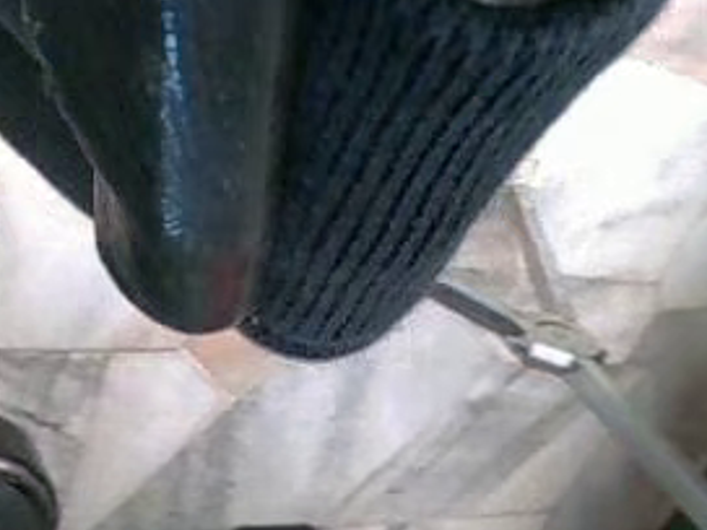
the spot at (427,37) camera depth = 0.2 ft.
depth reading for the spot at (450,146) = 0.2 ft.
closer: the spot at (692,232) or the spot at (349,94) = The spot at (349,94).
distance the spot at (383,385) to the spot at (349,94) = 3.9 ft.
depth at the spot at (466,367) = 4.3 ft.
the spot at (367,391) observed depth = 4.0 ft.
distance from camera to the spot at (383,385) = 4.1 ft.
